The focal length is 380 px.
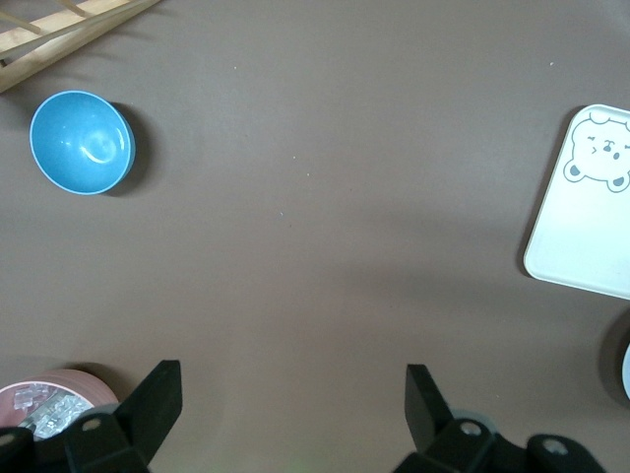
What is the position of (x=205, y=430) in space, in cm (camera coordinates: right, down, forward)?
(-19.3, 32.4, 65.0)

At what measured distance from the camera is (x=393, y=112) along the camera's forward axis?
1.809ft

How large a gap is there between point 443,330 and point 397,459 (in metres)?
0.250

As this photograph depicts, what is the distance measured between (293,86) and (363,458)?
2.045 ft

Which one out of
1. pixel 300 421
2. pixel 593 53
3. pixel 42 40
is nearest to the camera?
pixel 42 40

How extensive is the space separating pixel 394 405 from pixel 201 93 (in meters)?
0.581

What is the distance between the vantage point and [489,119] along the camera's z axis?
55.4 cm

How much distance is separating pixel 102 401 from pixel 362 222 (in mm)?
477

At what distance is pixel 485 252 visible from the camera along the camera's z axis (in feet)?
1.945

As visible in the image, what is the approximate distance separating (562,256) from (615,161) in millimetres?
159

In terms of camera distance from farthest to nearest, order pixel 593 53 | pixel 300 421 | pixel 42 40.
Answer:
pixel 300 421
pixel 593 53
pixel 42 40

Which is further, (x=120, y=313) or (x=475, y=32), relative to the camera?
(x=120, y=313)

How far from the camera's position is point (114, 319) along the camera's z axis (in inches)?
24.02

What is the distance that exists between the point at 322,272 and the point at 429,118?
10.96 inches

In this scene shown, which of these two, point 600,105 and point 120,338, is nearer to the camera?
point 600,105

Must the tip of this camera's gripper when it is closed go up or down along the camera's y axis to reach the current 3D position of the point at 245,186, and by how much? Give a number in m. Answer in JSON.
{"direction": "up", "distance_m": 0.143}

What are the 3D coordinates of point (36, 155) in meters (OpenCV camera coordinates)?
(-0.380, -0.115, 0.510)

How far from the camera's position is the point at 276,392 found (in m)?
0.636

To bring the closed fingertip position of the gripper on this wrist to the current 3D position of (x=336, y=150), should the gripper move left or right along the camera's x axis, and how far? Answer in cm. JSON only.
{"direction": "right", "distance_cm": 3.7}

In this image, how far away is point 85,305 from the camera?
23.84 inches

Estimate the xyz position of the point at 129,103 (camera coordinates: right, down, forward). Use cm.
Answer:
(-27.2, -19.7, 54.7)

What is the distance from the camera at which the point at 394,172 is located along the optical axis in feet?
1.864

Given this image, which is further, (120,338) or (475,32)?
(120,338)

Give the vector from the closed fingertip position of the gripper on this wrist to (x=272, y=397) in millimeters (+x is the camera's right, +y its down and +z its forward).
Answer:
(-67, 201, 474)

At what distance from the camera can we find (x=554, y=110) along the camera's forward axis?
552 millimetres

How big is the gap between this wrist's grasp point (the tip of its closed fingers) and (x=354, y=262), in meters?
0.436

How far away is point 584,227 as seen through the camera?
583 millimetres
